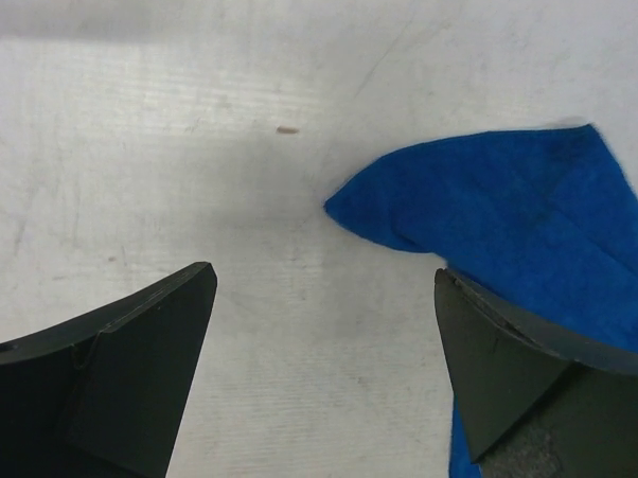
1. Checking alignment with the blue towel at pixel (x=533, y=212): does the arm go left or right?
Right
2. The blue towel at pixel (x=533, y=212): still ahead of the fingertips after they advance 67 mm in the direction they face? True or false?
True
